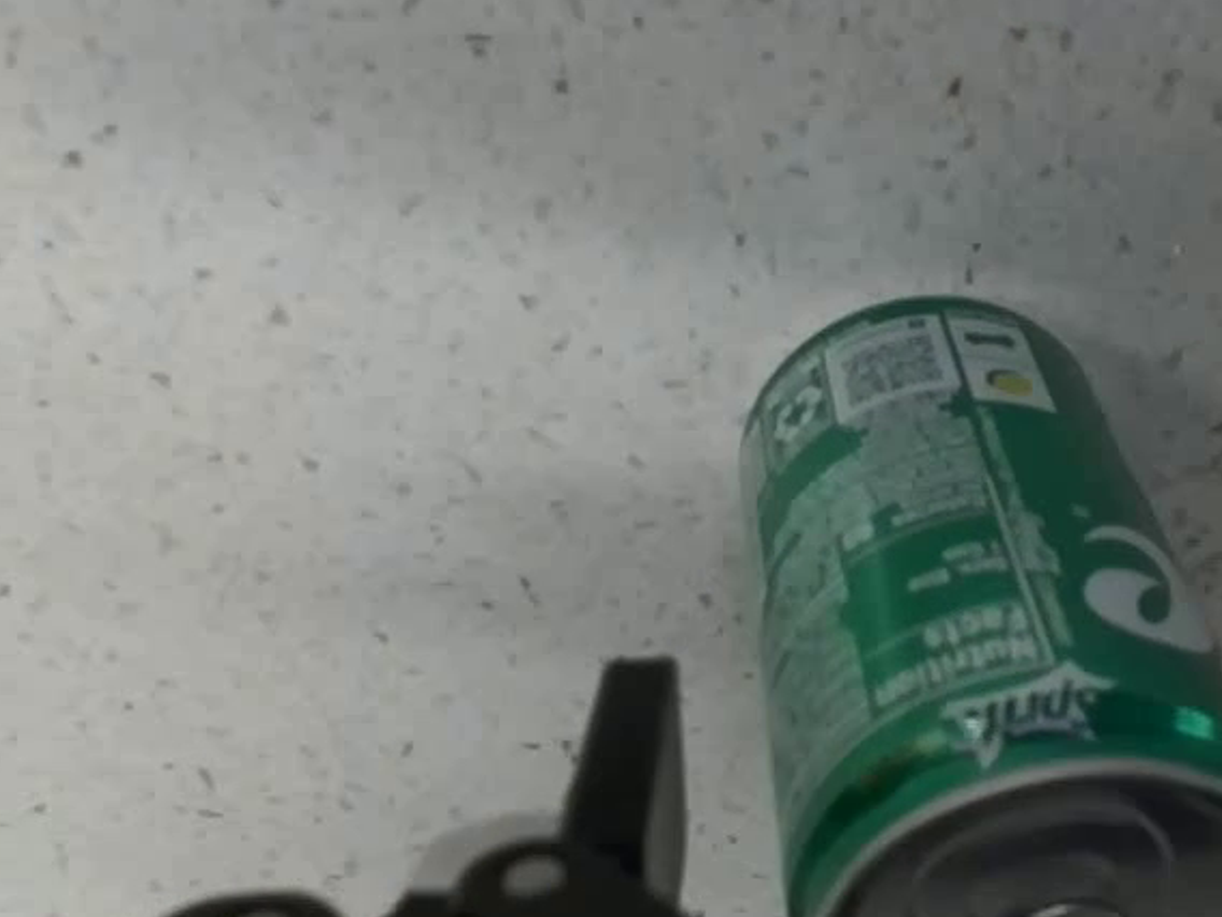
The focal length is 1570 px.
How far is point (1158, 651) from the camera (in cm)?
16.8
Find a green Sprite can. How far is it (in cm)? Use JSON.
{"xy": [1044, 870], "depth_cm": 16.3}
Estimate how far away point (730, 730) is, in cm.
28.2
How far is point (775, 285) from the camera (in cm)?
23.2
